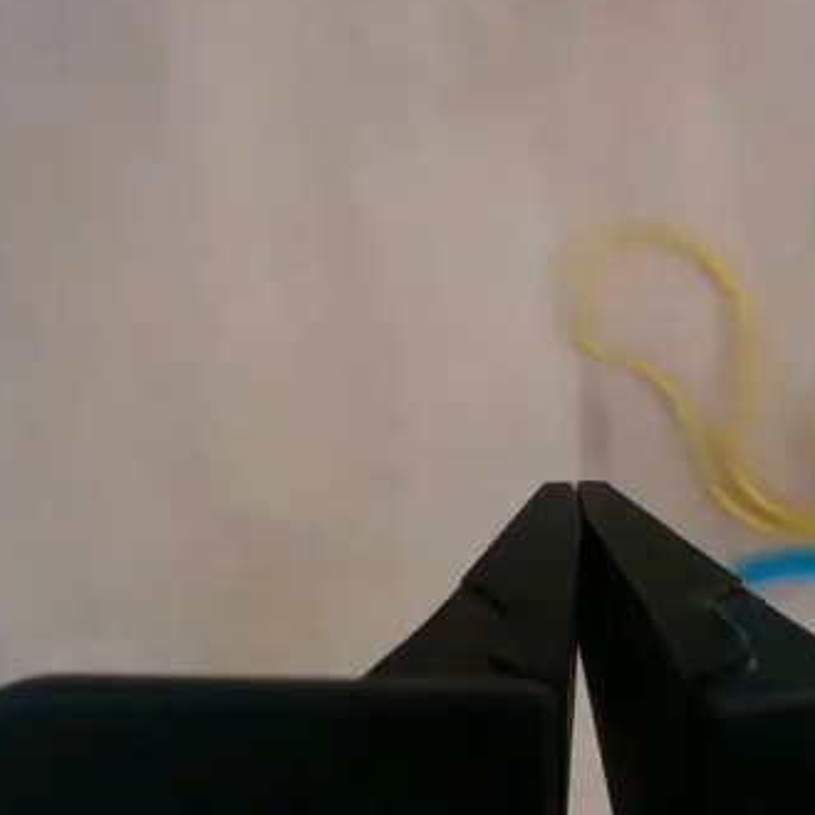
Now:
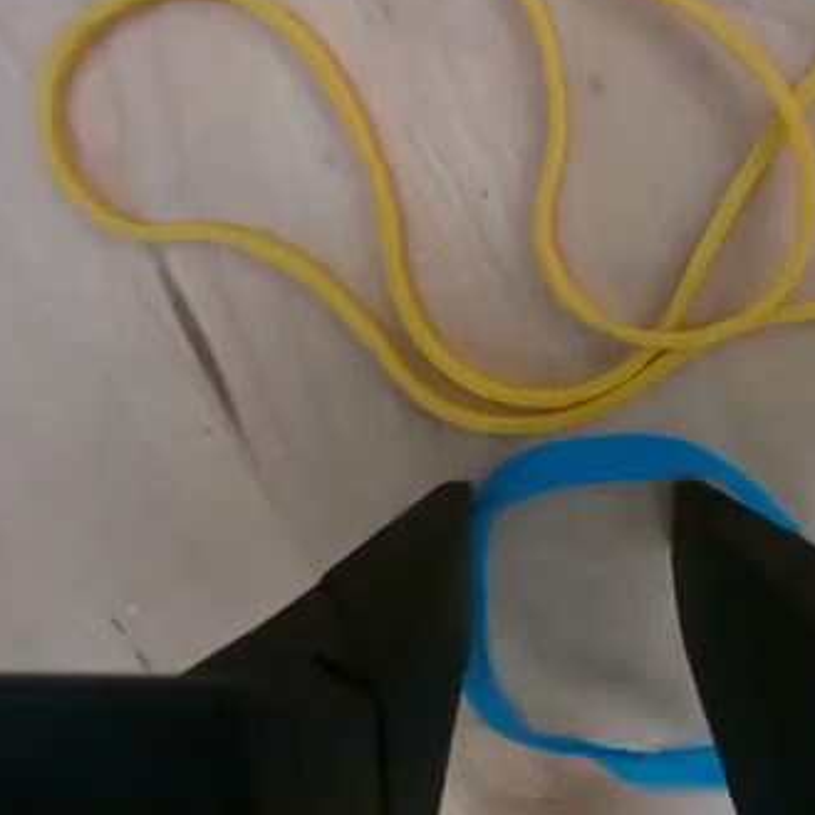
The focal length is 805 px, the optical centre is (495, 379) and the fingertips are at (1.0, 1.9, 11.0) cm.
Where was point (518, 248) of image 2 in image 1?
[804, 430]
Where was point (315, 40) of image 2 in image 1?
[733, 293]
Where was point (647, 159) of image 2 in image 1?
out of view
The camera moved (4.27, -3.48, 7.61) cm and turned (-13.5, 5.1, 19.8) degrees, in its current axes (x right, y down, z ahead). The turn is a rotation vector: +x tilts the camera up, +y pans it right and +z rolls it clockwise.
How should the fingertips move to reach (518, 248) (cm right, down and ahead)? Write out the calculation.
In image 1: (804, 430)
Lens distortion: small
Corrected for the turn = (804, 430) rotated by (13.5, -5.1, -19.8) degrees = (699, 148)
Parallax in x = 699 - 518 = 181 px
Pixels from centre = 699 - 495 = 204 px
Depth = (focal length * move right - pixels from centre * move ahead) / parallax = (805 * 4.27 - 204 * 7.61) / 181 = (3437.35 - 1552.44) / 181 = 1884.91 / 181 = 10.4 cm
Right of the camera = (x - centre x) * depth / focal length = (518 - 495) * 10.4 / 805 = 0.3 cm
Down from the camera = (y - centre y) * depth / focal length = (248 - 379) * 10.4 / 805 = -1.7 cm
Offset = (right, down, depth) - fingertips = (0.3, -1.7, 10.4) - (1.0, 1.9, 11.0) = (-0.7, -3.6, -0.6) cm
Between the fingers? no
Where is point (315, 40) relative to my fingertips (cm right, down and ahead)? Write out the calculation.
In image 1: (733, 293)
Lens distortion: small
Corrected for the turn = (733, 293) rotated by (13.5, -5.1, -19.8) degrees = (593, 31)
Parallax in x = 593 - 315 = 278 px
Pixels from centre = 593 - 495 = 98 px
Depth = (focal length * move right - pixels from centre * move ahead) / parallax = (805 * 4.27 - 98 * 7.61) / 278 = (3437.35 - 745.78) / 278 = 2691.57 / 278 = 9.7 cm
Right of the camera = (x - centre x) * depth / focal length = (315 - 495) * 9.7 / 805 = -2.2 cm
Down from the camera = (y - centre y) * depth / focal length = (40 - 379) * 9.7 / 805 = -4.1 cm
Offset = (right, down, depth) - fingertips = (-2.2, -4.1, 9.7) - (1.0, 1.9, 11.0) = (-3.2, -6.0, -1.3) cm
Between the fingers? no
